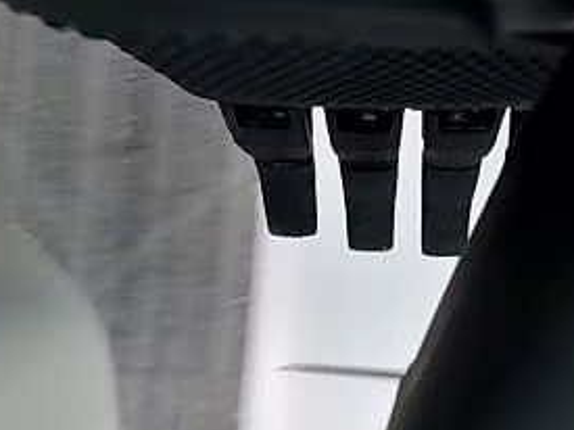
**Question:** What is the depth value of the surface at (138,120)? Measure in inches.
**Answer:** 25.7 inches

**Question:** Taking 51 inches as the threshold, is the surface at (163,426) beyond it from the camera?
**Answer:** No

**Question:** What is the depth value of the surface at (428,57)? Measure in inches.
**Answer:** 2.9 inches

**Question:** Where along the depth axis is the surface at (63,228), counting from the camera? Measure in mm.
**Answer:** 617 millimetres

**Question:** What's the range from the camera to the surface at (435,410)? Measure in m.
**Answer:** 0.059 metres

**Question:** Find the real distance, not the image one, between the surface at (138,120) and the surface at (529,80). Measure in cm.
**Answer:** 61.0 centimetres

